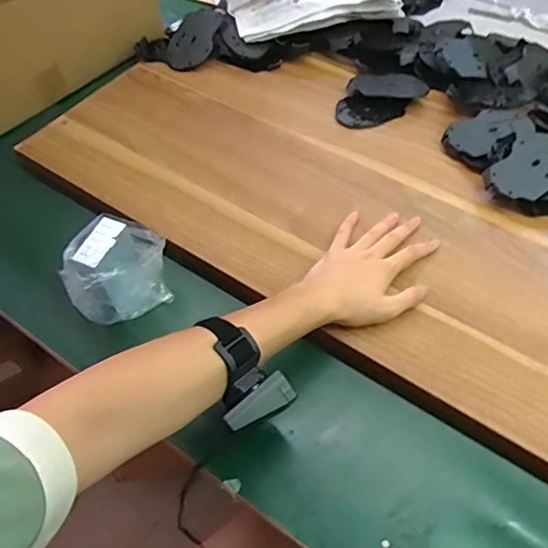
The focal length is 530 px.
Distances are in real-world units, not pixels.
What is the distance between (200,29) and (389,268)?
1.742 feet

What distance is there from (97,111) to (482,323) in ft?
2.004

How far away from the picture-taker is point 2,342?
1.105m

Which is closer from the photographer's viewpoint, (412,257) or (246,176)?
(412,257)

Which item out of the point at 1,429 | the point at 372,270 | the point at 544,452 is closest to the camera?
the point at 1,429

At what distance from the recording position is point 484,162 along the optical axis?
686mm

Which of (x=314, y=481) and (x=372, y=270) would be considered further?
(x=372, y=270)

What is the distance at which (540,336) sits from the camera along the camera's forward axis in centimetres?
56.2

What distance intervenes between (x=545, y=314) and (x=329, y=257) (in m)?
0.243

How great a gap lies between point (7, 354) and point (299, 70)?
0.824 metres

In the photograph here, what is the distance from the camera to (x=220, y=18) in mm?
853

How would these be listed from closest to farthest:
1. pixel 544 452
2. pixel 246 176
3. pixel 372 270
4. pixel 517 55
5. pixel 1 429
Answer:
pixel 1 429 → pixel 544 452 → pixel 372 270 → pixel 246 176 → pixel 517 55

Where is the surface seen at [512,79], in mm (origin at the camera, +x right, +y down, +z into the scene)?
(352, -286, 782)

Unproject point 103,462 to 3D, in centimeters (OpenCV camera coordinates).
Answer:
(-12.5, 13.7, 38.7)

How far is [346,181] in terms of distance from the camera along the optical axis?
677 mm

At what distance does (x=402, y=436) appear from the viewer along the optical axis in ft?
1.706

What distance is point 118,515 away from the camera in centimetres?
116.6

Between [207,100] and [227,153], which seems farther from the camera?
[207,100]

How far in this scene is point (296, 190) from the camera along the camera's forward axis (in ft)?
2.222

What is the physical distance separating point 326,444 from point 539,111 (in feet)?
1.780

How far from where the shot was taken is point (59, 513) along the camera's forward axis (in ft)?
1.134

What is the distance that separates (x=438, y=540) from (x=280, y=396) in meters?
0.187

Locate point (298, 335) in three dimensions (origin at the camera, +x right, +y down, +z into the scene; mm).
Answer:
(23, 60, 512)
